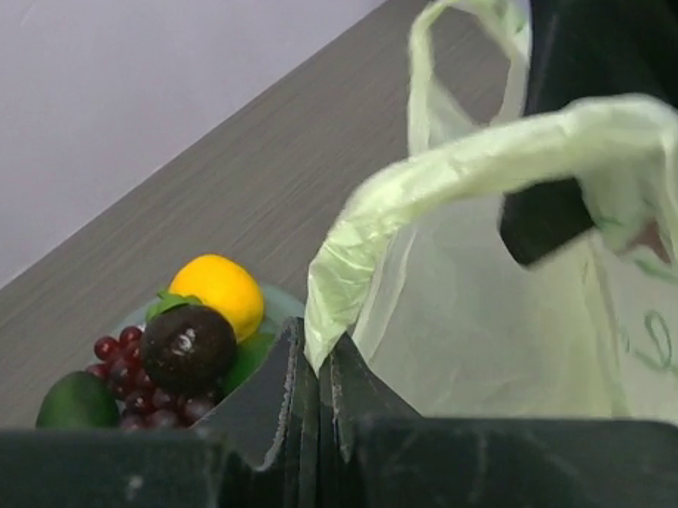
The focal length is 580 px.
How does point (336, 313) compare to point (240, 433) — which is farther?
point (336, 313)

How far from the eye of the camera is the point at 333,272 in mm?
113

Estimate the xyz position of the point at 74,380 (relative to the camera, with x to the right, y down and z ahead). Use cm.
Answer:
(-19.8, 9.5, 42.6)

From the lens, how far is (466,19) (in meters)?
0.755

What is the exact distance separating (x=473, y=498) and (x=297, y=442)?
0.158ft

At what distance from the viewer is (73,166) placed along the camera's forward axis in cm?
58.1

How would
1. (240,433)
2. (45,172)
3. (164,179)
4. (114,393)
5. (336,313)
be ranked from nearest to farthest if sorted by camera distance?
(240,433)
(336,313)
(114,393)
(45,172)
(164,179)

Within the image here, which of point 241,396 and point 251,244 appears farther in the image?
point 251,244

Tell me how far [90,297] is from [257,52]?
0.339 m

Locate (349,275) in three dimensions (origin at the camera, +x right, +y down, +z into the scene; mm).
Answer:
(2, 4, 112)

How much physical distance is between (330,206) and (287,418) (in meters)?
0.510

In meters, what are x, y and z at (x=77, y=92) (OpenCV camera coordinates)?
(-0.249, -0.154, 0.548)

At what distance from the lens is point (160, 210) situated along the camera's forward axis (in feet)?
2.031

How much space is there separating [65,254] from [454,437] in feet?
2.088

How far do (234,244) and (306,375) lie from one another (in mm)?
482

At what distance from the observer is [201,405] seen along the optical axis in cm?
39.6

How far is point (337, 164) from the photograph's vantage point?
62.4 cm

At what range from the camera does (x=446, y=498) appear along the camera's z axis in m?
0.031

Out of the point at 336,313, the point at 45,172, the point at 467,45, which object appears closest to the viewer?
the point at 336,313

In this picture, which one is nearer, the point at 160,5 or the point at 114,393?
the point at 114,393

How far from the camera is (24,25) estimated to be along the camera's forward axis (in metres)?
0.488

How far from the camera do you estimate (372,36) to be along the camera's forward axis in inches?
29.99

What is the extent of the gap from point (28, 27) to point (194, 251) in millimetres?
243
